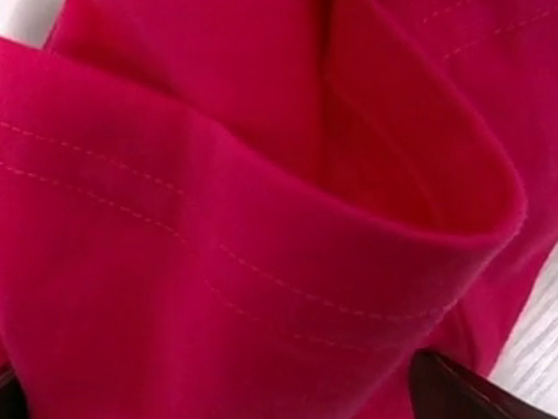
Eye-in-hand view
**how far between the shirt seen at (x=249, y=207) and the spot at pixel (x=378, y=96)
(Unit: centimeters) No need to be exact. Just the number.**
3

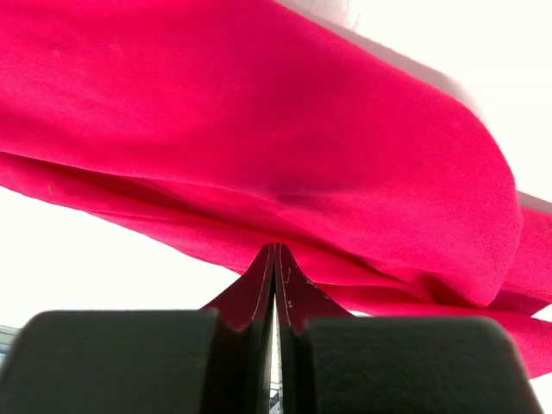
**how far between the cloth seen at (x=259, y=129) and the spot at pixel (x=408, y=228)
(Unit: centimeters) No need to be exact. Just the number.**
9

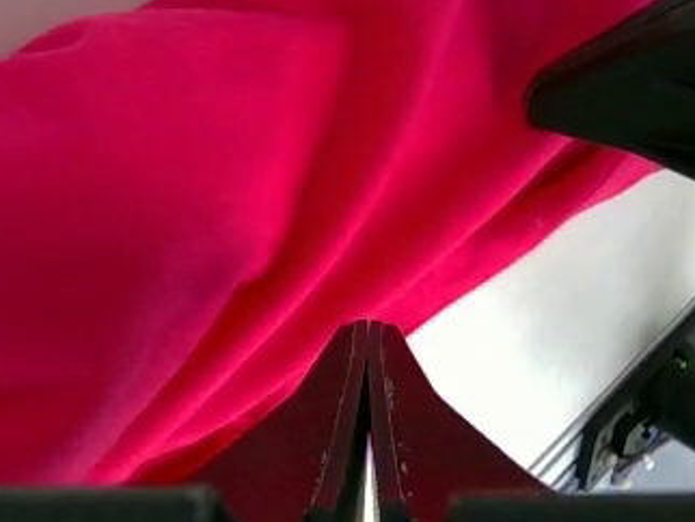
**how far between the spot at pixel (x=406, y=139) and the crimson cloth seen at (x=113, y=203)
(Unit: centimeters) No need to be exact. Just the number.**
7

